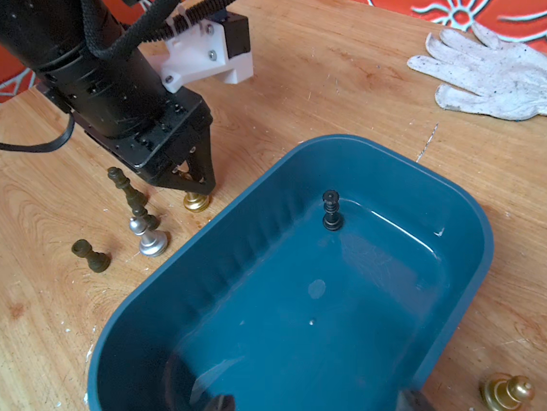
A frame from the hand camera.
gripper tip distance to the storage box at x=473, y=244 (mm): 170
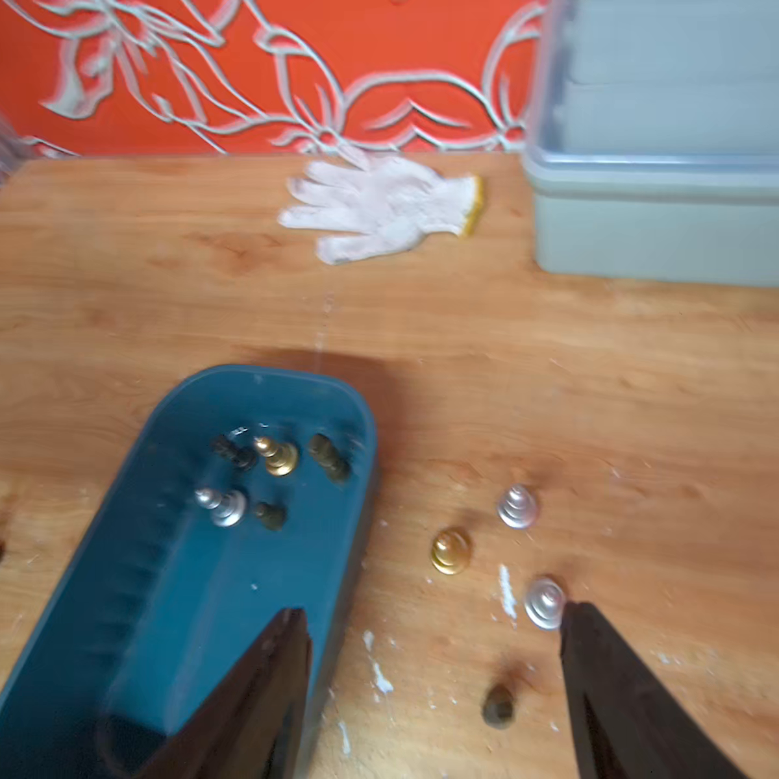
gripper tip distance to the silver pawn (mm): 195
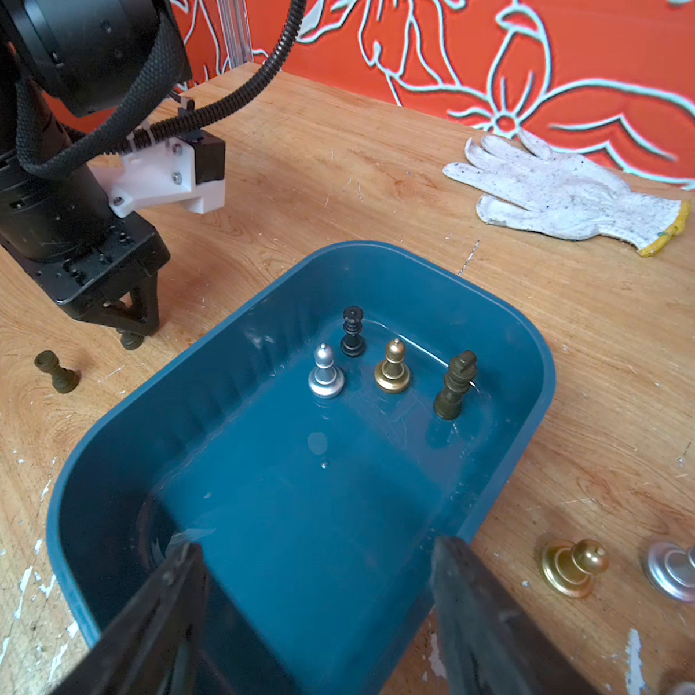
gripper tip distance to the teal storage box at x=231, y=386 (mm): 177
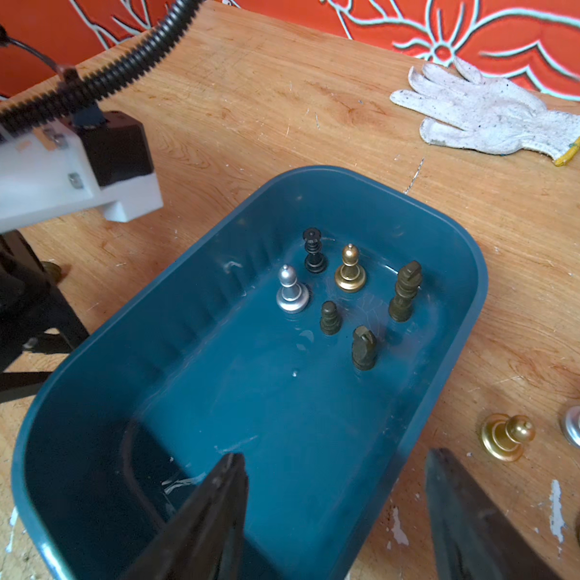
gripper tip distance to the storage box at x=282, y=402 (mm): 131
